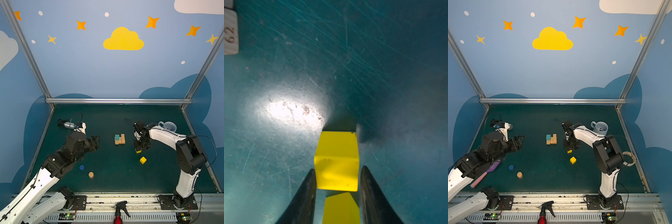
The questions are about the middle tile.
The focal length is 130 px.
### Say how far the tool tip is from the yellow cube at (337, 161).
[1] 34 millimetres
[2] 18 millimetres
2

